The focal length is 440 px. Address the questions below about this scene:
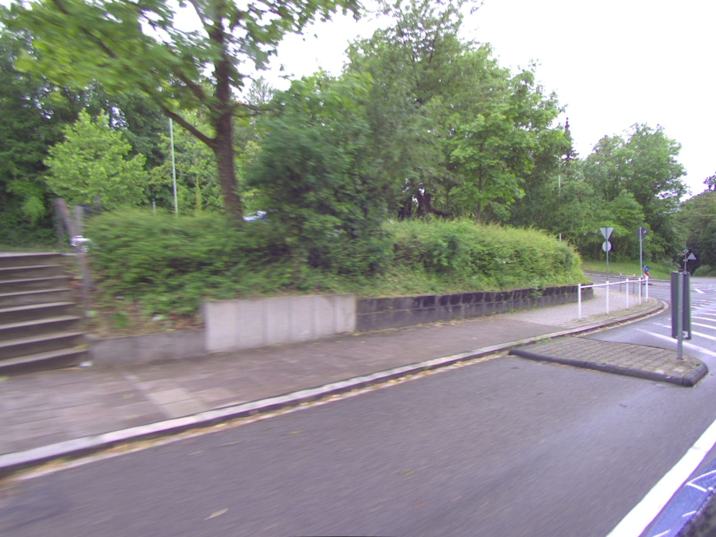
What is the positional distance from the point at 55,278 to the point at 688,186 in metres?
60.8

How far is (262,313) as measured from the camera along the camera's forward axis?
7195 millimetres

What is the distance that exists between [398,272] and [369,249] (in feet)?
4.40

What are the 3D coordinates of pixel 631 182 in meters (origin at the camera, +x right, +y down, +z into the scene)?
(32.09, -9.77, 53.14)

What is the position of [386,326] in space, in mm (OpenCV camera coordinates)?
(573, 1125, 9097)

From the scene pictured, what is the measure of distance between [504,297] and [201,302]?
852 cm

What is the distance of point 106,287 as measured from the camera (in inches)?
263

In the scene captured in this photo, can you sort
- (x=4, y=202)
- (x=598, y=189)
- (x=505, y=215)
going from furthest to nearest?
(x=598, y=189)
(x=4, y=202)
(x=505, y=215)

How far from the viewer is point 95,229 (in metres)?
6.90

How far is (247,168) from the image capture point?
24.7ft

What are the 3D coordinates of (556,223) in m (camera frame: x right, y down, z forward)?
(11.29, -2.49, 25.56)

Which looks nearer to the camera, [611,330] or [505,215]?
[611,330]

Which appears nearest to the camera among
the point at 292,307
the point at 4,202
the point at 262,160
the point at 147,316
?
the point at 147,316

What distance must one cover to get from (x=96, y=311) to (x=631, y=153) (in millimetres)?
56090

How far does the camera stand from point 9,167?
1554 inches

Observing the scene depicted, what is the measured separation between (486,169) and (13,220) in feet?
142

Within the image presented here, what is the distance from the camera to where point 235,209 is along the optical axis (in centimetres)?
869

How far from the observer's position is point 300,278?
26.9 feet

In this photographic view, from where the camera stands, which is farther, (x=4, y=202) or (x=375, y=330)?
(x=4, y=202)

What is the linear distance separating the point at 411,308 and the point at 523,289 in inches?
194

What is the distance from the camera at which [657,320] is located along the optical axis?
12316 millimetres

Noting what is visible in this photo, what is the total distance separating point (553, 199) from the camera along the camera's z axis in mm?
25976

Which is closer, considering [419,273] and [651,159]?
[419,273]
